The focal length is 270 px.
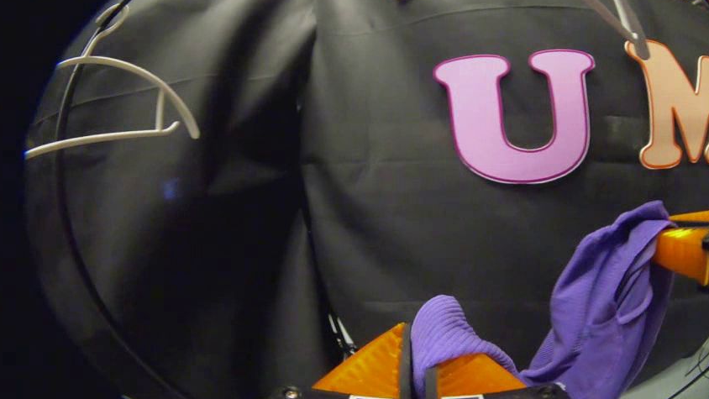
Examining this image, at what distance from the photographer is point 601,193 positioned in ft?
1.03

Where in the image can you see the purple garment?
(595,316)

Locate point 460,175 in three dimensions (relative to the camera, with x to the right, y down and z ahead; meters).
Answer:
(0.197, -0.053, 0.471)

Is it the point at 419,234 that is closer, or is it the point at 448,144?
the point at 448,144

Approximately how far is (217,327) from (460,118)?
2.121ft

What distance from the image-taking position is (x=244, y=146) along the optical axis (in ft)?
1.54

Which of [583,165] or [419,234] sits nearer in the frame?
[583,165]

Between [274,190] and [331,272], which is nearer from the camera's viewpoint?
[274,190]

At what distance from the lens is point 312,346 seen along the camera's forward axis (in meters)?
0.60

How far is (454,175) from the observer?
477mm

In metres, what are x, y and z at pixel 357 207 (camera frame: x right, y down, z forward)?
(0.006, 0.019, 0.588)

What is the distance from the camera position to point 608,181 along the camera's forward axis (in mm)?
302

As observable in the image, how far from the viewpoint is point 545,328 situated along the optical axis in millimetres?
408

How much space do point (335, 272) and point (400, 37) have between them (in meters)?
0.64

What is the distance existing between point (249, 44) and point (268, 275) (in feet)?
1.81

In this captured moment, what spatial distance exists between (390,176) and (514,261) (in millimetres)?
317

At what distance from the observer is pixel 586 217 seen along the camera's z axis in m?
0.34

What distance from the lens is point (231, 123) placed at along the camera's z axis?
43.5cm
